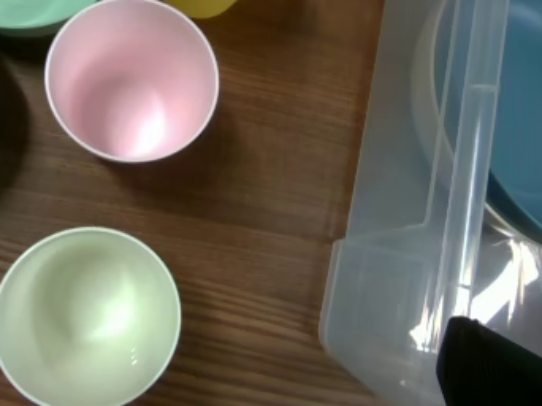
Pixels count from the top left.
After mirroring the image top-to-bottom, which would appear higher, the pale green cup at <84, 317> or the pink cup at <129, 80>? The pale green cup.
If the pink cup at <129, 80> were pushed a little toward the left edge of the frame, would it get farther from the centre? Yes.
